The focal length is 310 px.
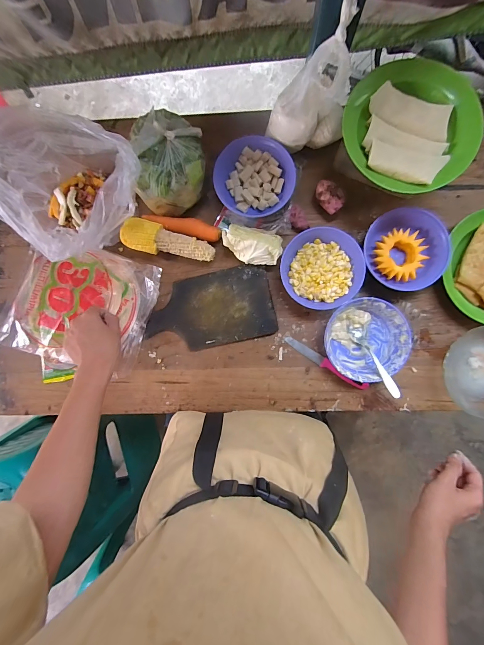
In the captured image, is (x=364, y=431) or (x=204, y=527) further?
(x=364, y=431)

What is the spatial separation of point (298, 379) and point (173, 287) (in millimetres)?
306

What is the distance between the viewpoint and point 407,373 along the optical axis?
1.946ft

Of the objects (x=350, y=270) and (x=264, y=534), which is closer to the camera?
(x=264, y=534)

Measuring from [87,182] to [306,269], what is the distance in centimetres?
47.7

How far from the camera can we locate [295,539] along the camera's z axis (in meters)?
0.271

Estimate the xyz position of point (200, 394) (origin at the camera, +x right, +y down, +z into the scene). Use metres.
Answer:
(-0.081, 0.143, 0.604)

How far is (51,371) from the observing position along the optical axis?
609 mm

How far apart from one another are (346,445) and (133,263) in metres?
1.333

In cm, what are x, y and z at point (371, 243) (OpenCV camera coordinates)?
(24.8, -15.1, 58.4)

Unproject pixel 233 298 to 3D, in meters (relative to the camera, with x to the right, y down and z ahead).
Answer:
(-0.017, -0.046, 0.597)

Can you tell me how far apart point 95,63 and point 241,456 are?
3.592 ft

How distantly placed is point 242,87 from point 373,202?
56.55 inches

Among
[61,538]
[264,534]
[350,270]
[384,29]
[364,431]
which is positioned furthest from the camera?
[364,431]

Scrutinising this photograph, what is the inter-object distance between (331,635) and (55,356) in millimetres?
597

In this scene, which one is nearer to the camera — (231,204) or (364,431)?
(231,204)

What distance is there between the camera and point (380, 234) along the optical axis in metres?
0.586

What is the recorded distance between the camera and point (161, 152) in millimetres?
523

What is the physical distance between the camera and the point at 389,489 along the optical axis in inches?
58.03

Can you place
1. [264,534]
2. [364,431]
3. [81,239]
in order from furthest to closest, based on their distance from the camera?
[364,431] → [81,239] → [264,534]

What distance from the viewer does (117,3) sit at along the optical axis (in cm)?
72.9

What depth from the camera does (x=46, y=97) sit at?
5.597ft

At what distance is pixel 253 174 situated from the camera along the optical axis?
0.600 meters
